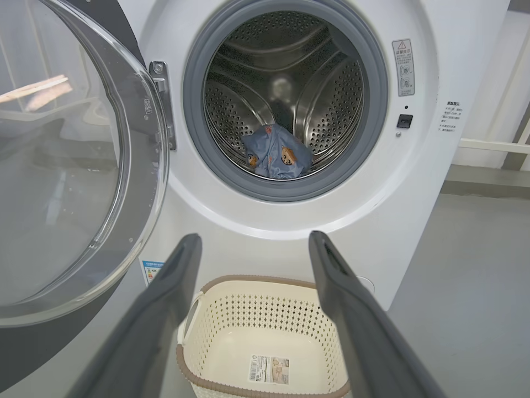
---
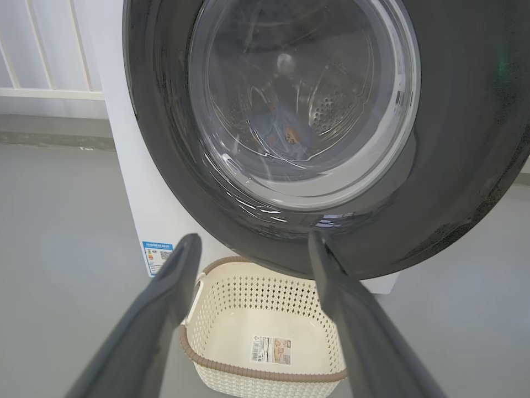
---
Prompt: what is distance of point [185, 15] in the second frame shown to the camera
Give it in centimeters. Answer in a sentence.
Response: Point [185, 15] in the second frame shown sits about 34.2 cm away.

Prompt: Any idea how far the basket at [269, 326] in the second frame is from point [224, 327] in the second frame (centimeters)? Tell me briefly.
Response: Roughly 9.3 cm in a straight line.

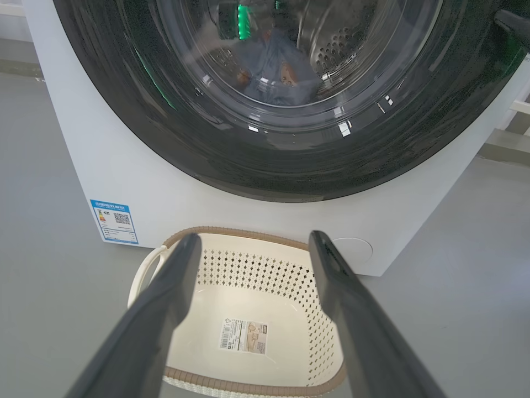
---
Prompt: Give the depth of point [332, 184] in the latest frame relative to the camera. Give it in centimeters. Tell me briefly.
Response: 36.5 cm from the camera.

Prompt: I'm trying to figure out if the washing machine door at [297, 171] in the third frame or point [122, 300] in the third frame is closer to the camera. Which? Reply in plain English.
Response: The washing machine door at [297, 171] in the third frame, I think.

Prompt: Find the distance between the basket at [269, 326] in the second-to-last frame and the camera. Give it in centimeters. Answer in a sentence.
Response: The depth is 57.6 cm.

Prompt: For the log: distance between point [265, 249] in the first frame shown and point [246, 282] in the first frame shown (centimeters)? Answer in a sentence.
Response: The distance is about 7.9 cm.

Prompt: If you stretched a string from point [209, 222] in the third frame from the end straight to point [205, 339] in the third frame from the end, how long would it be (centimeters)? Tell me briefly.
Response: About 23.1 cm, straight-line.

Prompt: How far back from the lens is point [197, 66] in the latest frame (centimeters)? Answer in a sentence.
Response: It's roughly 32.1 cm from the lens.

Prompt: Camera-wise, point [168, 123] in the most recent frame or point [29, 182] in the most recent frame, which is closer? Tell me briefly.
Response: point [168, 123] in the most recent frame

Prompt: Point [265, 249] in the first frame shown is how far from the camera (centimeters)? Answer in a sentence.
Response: The depth is 55.2 cm.

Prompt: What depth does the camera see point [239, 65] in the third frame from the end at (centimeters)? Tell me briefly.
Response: Depth: 66.0 cm.

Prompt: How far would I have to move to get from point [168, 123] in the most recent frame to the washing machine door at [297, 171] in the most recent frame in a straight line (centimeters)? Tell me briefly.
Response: Just about 17.3 cm.

